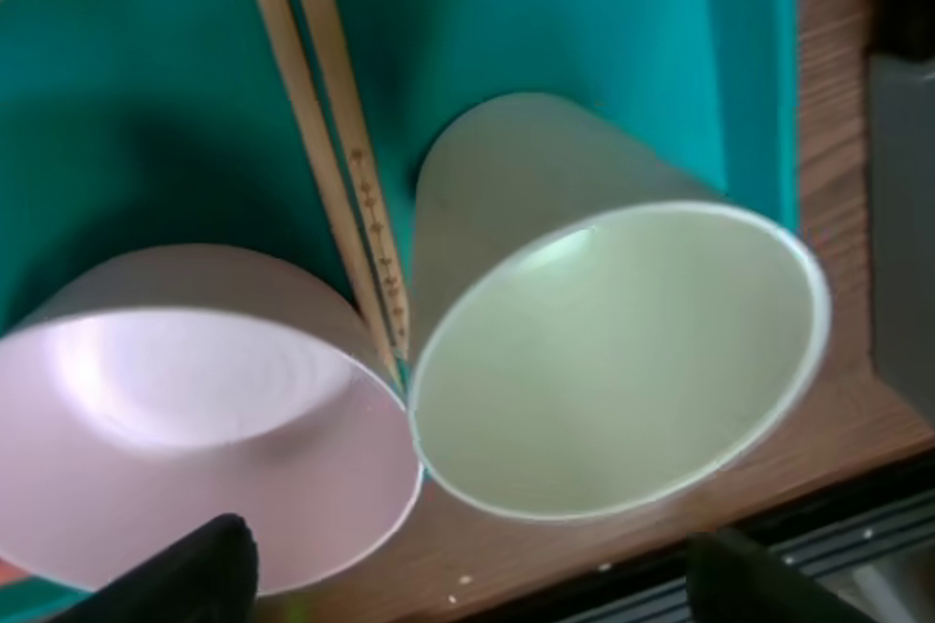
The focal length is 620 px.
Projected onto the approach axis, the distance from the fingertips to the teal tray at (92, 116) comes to 8.3 cm.
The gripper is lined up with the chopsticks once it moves 3.4 cm to the left and 3.1 cm up.
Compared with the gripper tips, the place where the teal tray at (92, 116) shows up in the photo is higher.
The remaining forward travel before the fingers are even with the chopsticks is 9.7 cm.
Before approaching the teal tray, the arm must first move 9.1 cm to the left and 5.3 cm up.
